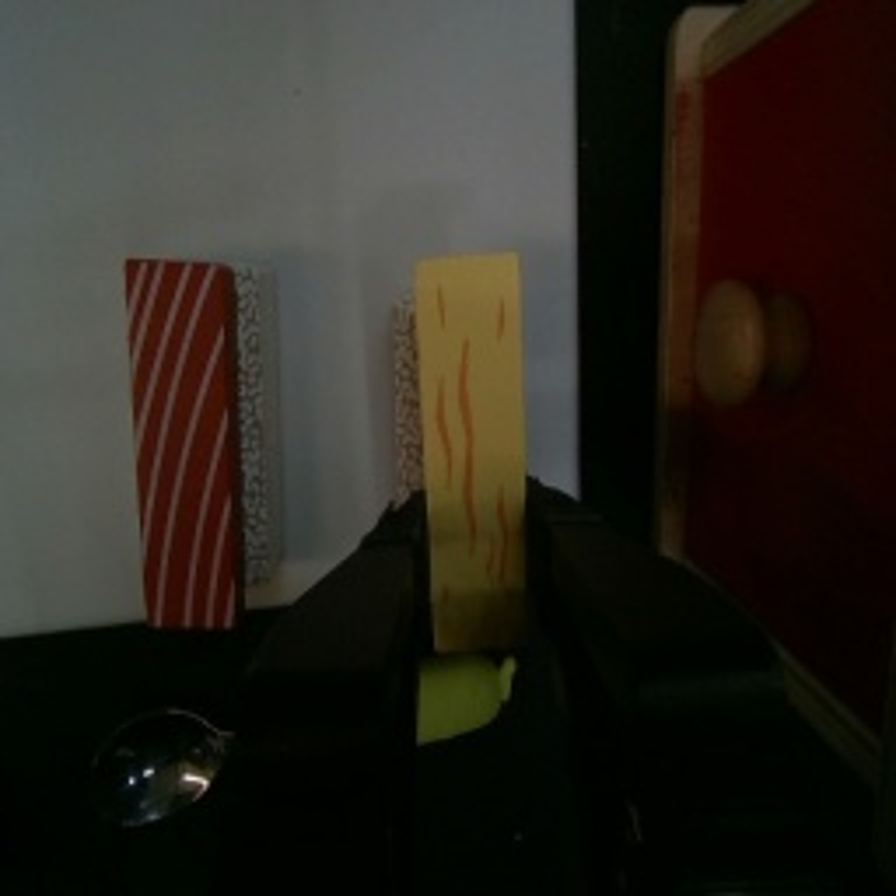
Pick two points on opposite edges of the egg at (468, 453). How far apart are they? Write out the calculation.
Actual span ≈ 2.4 cm
Opposite edges: (423, 455), (521, 451)
Span in the image = √((521 - 423)² + (455 - 451)²) = 98 px
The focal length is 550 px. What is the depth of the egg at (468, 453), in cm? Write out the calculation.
Depth = focal length · actual span / span in the image = 550 · 2.4 / 98 = 13.5 cm
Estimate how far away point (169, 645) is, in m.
0.189
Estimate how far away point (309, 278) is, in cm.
17.8
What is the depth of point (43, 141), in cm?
16.6
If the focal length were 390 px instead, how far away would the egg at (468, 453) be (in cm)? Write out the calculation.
Depth = focal length · actual span / span in the image = 390 · 2.4 / 98 = 9.6 cm
